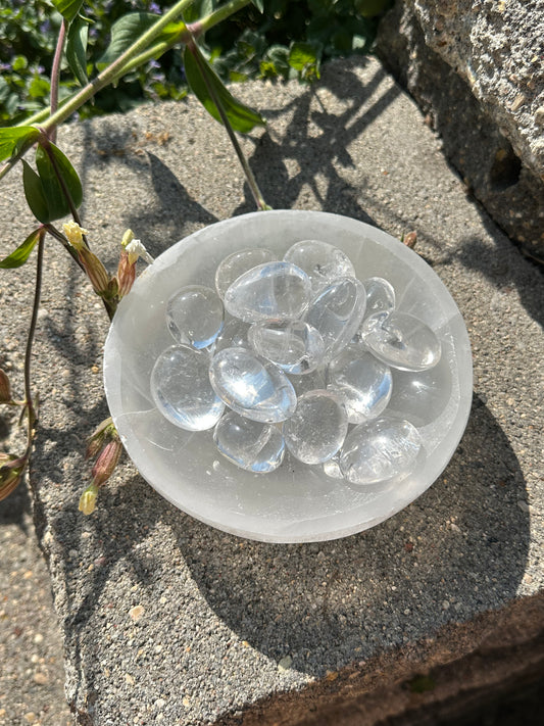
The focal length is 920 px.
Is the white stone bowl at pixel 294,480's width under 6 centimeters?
No
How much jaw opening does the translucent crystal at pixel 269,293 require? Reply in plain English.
For the translucent crystal at pixel 269,293, the width is 1.9 centimeters.
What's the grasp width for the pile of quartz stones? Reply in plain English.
Measured across, the pile of quartz stones comes to 9.5 centimeters.
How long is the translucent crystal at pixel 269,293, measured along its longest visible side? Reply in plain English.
The object referred to as the translucent crystal at pixel 269,293 is roughly 3.0 centimeters long.
